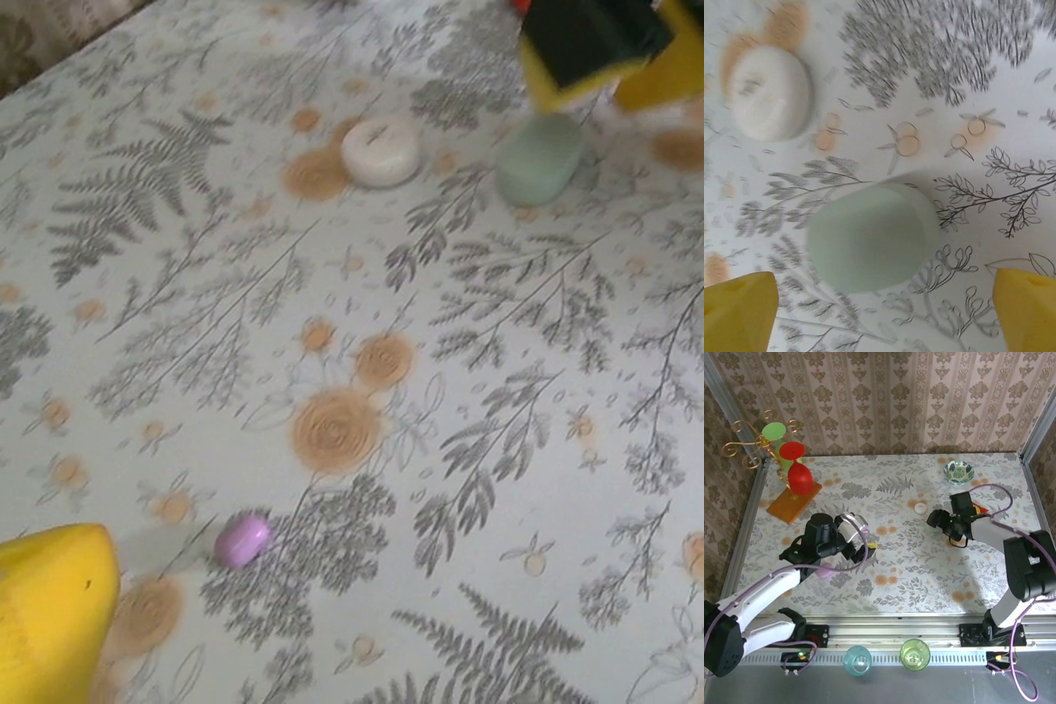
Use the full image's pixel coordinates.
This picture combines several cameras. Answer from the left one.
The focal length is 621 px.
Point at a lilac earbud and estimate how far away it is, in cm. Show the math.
Location: (242, 539)
Opposite edges: (220, 560), (263, 517)
Apparent size = sqrt((263 - 220)^2 + (560 - 517)^2) = 61 px
Physical size: about 2.4 cm
Depth = focal length * physical size / apparent size = 621 * 2.4 / 61 = 24.4 cm
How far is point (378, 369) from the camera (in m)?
0.302
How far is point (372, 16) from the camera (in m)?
0.478
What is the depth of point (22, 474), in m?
0.289
